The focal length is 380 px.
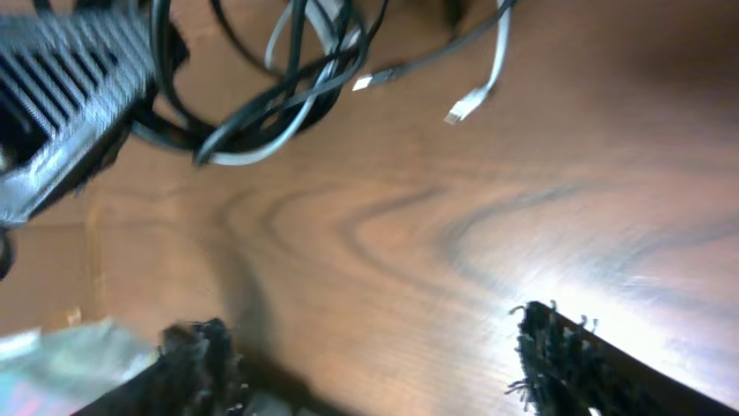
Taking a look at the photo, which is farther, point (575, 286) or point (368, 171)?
point (368, 171)

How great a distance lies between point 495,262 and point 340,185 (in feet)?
0.476

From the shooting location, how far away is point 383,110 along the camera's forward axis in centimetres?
28.9

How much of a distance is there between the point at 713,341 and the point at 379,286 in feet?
0.655

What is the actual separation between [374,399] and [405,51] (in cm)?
27.9

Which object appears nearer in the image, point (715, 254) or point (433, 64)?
point (715, 254)

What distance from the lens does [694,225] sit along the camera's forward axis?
6.99 inches

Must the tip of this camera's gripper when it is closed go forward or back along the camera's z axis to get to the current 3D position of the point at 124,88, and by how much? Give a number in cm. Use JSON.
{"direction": "forward", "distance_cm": 2.2}

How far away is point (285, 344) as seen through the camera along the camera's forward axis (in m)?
0.388

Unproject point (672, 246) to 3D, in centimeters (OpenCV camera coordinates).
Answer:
(15.1, 2.0, 18.3)

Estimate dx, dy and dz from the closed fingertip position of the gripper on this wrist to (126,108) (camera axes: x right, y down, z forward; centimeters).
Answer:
(-7.7, -6.6, 2.5)

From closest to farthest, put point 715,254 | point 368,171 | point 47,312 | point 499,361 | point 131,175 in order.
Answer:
1. point 715,254
2. point 499,361
3. point 368,171
4. point 131,175
5. point 47,312

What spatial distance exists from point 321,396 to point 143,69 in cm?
33.0

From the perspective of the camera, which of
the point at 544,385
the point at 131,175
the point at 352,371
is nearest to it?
the point at 544,385

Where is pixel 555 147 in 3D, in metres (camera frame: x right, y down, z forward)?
(0.109, -0.034, 0.214)

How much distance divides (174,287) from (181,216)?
0.367 ft

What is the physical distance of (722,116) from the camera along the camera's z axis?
0.169 metres

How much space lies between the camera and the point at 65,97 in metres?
0.113

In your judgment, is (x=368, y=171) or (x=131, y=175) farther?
(x=131, y=175)

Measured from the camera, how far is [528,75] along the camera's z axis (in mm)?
221

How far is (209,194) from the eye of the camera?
46.7 cm

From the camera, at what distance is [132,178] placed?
2.059ft

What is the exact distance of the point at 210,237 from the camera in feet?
1.547

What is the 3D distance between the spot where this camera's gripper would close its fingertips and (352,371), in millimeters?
258

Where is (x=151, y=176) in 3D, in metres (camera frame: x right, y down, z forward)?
(-0.330, -0.046, 0.575)

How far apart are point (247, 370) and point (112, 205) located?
47.1 cm

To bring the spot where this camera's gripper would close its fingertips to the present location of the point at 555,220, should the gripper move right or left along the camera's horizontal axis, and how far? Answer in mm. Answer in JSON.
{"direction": "right", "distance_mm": 110}
